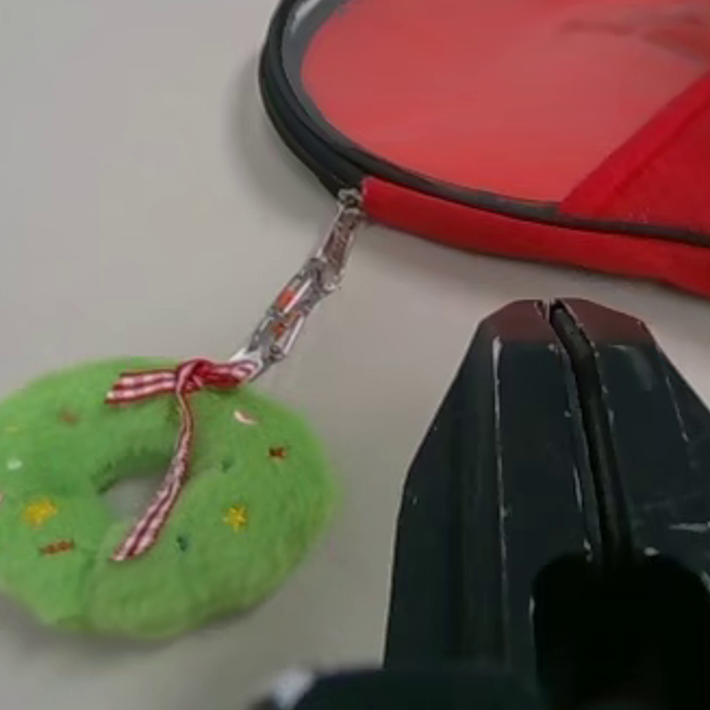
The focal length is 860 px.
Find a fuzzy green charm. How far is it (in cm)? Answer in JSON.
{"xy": [31, 522], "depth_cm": 15.8}
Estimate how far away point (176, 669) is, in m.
0.153
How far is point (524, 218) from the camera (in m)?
0.210
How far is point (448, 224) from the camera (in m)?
0.218
